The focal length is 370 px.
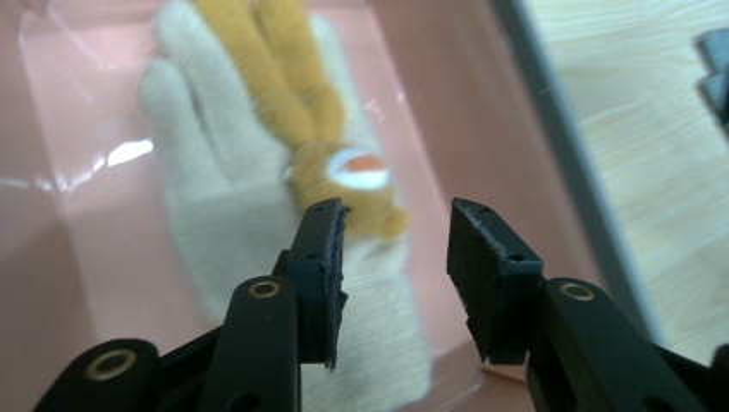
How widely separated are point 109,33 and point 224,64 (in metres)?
0.07

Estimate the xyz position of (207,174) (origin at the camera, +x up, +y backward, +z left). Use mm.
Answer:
(12, -137, 58)

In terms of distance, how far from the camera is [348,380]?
5.35 inches

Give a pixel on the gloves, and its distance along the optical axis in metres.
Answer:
(258,172), 0.140 metres

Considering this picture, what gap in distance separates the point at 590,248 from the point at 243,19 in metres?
0.17

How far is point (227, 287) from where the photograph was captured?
0.415ft

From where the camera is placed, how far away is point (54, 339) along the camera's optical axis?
0.15 meters

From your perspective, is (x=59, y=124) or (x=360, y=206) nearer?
(x=360, y=206)

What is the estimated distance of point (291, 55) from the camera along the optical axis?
17.2cm

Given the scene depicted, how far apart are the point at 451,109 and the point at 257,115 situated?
3.73 inches

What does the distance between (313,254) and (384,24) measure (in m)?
0.18

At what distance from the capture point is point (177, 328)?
0.16 meters

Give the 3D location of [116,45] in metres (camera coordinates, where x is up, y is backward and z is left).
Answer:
(0.077, -0.177, 0.119)

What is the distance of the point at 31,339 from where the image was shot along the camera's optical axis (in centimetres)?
14.3

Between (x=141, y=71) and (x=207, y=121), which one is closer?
(x=207, y=121)

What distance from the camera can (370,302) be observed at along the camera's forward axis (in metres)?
0.15

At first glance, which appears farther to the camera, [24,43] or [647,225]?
[647,225]

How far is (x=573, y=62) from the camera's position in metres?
0.28
